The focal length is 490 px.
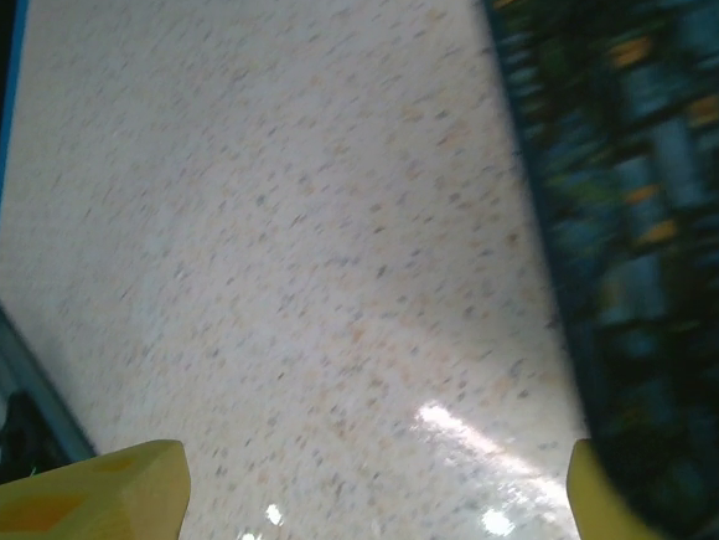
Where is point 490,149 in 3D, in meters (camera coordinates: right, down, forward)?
(0.038, -0.035, 0.141)

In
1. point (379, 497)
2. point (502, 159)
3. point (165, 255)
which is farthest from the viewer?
point (165, 255)

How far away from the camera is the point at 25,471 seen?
1.058ft

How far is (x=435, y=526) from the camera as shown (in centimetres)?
14.5

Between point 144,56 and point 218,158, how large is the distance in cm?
10.8

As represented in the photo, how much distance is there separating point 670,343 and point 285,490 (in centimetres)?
15.1

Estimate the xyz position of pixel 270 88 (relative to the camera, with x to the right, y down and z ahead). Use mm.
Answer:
(-38, -77, 208)

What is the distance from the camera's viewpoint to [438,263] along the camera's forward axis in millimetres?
150

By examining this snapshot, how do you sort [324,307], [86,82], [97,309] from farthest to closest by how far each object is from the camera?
[86,82], [97,309], [324,307]

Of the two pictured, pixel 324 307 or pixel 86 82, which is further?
pixel 86 82

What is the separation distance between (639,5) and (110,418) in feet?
1.051

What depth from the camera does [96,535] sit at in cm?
6.6

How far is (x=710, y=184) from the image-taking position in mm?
96

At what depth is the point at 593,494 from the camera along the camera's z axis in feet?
0.271

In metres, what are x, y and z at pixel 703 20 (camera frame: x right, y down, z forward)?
(0.074, -0.054, 0.104)

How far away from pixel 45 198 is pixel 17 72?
18.1cm

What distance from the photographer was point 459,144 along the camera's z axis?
5.81 inches

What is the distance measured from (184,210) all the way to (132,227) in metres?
0.058

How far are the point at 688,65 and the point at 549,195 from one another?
4.0cm

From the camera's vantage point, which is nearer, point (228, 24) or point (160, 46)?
point (228, 24)

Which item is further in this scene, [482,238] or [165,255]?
[165,255]

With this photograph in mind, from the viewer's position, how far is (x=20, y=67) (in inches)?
17.41

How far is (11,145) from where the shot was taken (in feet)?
1.491
